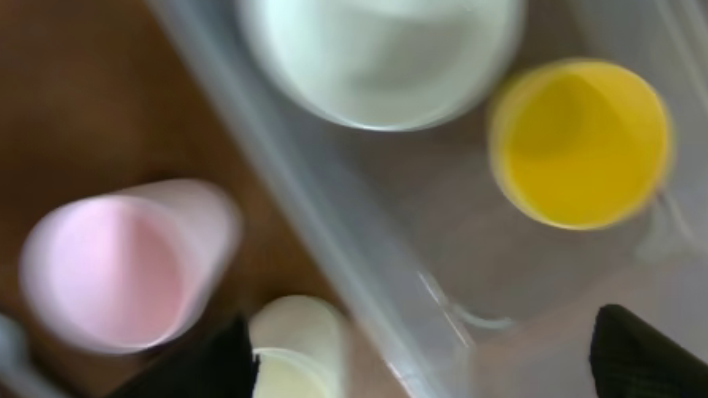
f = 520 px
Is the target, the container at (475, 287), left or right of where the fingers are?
right
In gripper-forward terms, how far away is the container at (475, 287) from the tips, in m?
0.191
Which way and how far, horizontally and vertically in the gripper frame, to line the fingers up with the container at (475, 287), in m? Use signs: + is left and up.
-0.030, -0.153
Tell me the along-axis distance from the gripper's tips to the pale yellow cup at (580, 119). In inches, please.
5.1
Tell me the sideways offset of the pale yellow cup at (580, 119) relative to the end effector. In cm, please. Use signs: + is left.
-6.3
